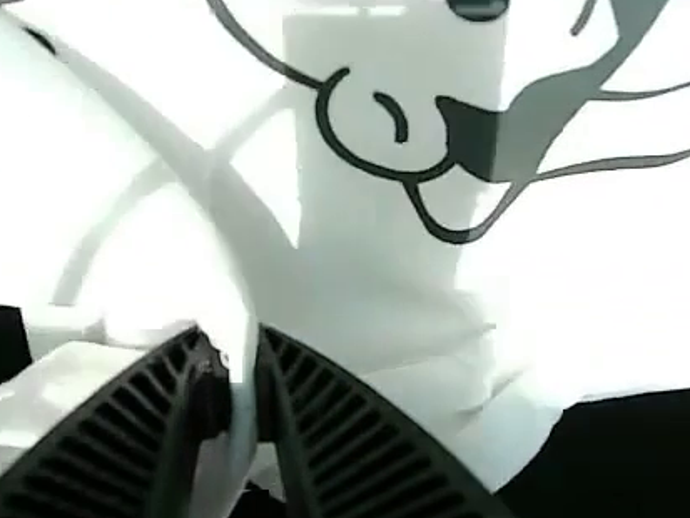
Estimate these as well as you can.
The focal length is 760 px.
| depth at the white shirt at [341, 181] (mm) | 145 |
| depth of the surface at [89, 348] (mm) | 145 |
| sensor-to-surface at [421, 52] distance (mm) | 133 |
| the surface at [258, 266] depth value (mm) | 152 |
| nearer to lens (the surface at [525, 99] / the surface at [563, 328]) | surface at [525, 99] |
